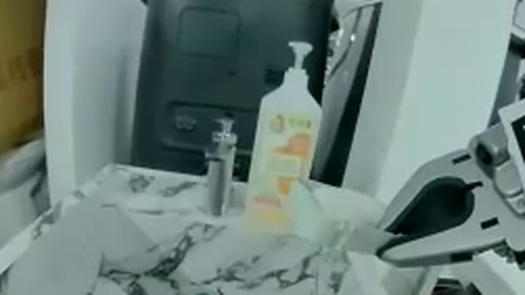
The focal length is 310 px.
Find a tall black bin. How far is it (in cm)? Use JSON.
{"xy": [229, 55], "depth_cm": 80.9}
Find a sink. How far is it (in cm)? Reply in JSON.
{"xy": [124, 277], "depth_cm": 53.5}
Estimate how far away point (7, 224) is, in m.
0.951
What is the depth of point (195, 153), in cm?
88.6
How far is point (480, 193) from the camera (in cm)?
22.1
